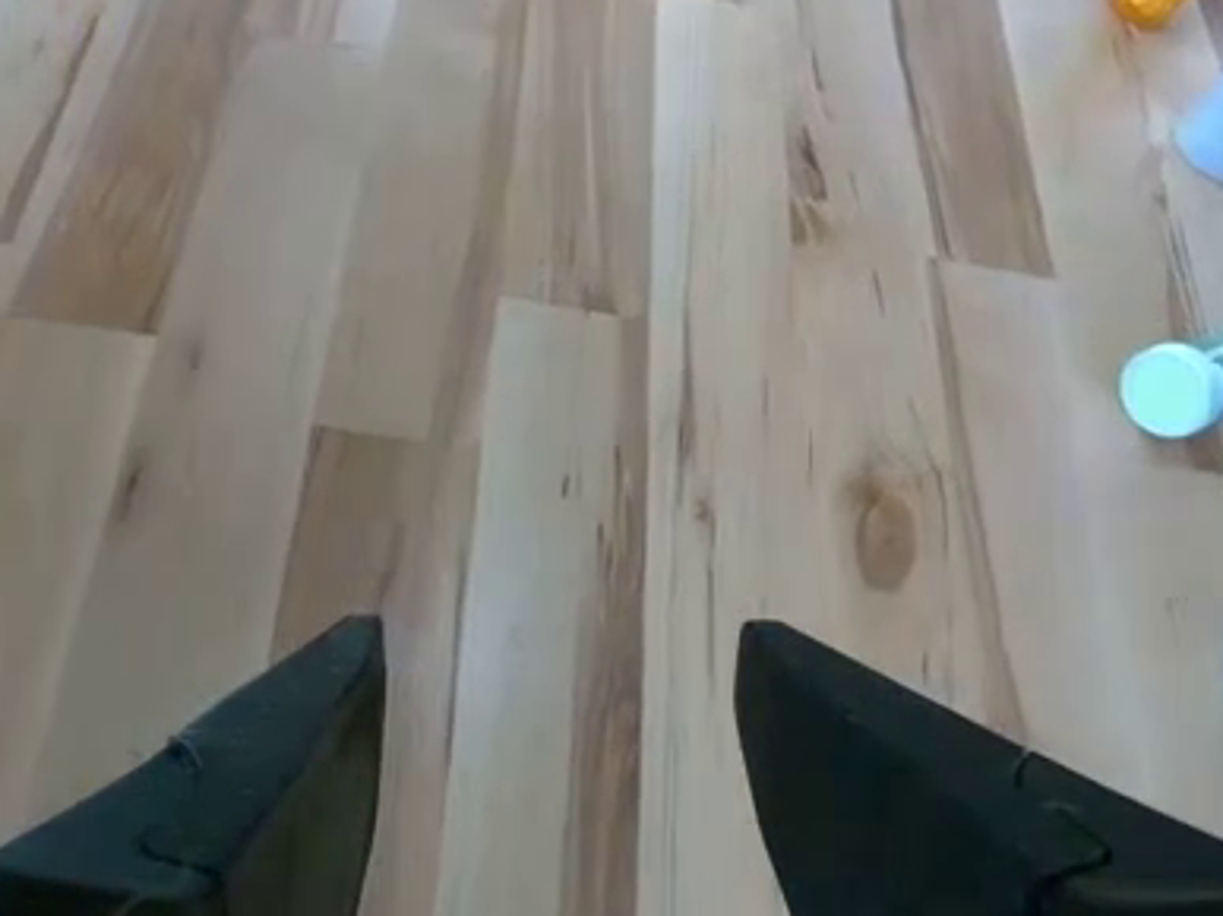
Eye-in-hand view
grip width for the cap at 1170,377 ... 2.8 centimeters
